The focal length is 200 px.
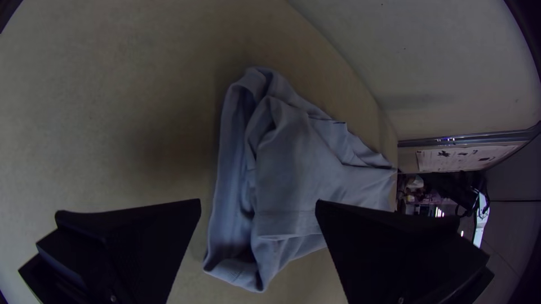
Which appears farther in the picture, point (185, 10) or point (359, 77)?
point (359, 77)

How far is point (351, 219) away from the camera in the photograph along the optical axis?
7.0 centimetres

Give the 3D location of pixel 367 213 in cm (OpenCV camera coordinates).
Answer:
(4.2, 2.3, 6.5)

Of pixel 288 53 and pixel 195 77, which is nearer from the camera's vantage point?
pixel 195 77

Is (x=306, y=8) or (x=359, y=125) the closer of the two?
(x=306, y=8)

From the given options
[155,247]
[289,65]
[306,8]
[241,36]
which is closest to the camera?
[155,247]

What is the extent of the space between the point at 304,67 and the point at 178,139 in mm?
209

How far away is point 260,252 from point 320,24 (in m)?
0.39

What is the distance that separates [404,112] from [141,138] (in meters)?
0.79

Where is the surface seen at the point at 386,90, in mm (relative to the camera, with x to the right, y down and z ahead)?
(386, -193, 470)

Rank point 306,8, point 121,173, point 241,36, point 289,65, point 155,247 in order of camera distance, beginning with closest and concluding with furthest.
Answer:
point 155,247, point 121,173, point 241,36, point 289,65, point 306,8

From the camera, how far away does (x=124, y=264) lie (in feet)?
0.14

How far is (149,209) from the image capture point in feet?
0.21

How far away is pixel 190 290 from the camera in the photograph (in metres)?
0.14

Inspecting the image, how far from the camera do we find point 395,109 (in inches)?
22.22

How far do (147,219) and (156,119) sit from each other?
0.10 meters

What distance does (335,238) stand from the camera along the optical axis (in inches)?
3.21

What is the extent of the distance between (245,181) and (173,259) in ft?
0.34

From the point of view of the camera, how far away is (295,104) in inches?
7.63

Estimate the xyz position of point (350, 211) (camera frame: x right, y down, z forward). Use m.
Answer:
(0.038, 0.024, 0.071)

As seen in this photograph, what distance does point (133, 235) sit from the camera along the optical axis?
0.05 meters

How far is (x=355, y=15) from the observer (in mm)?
258

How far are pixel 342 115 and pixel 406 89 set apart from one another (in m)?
0.32
